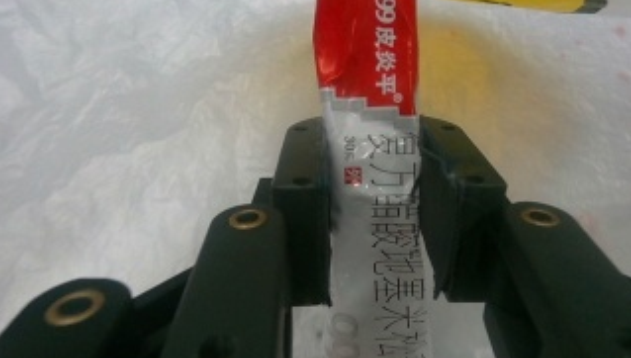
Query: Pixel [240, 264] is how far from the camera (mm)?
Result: About 67 mm from the camera.
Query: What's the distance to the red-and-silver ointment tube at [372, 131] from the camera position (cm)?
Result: About 9.2 cm from the camera.
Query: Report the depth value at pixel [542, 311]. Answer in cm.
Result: I'd say 5.8 cm.
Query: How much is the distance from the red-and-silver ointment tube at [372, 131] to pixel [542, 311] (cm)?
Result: 4.9 cm or so.
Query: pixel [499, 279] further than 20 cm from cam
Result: no
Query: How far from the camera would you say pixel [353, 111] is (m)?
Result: The camera is 0.092 m from pixel [353, 111].
